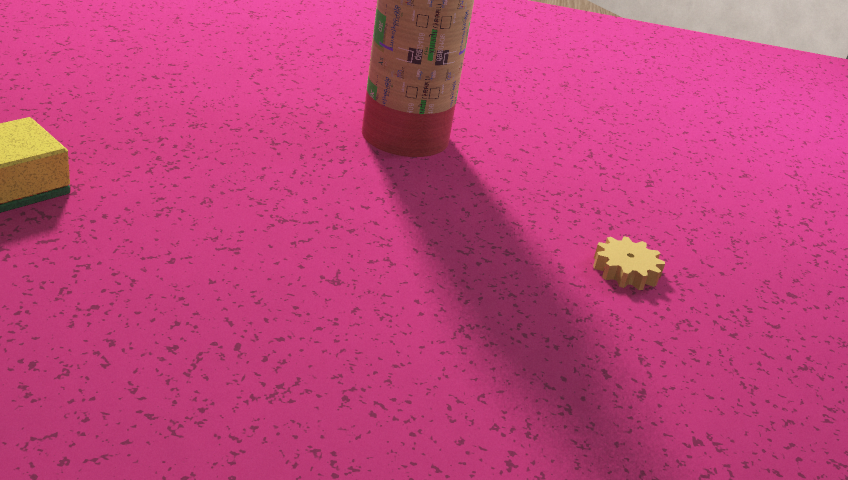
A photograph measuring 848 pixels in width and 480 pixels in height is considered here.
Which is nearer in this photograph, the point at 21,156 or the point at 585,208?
the point at 21,156

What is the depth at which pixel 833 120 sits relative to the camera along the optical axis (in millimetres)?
994

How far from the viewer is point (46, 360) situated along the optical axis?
0.54 metres

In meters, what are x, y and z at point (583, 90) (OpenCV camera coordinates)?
(0.161, -0.151, 0.966)

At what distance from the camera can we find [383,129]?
0.79 m

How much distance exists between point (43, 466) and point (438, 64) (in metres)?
0.42

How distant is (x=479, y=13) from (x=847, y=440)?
0.69 metres

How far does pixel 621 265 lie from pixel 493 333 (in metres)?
0.12

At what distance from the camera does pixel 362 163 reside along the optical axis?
30.52 inches

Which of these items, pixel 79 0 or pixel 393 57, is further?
pixel 79 0

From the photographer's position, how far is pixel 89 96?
80.4 centimetres

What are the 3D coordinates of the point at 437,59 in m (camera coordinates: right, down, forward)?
(0.011, -0.141, 0.752)

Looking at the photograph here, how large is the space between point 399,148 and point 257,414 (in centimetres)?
32.5

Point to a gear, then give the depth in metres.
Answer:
(628, 263), 0.683 metres

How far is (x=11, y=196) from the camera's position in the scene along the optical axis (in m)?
0.65

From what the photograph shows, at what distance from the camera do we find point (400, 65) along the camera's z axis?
754 millimetres

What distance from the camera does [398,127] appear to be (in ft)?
2.56

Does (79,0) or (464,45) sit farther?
(79,0)
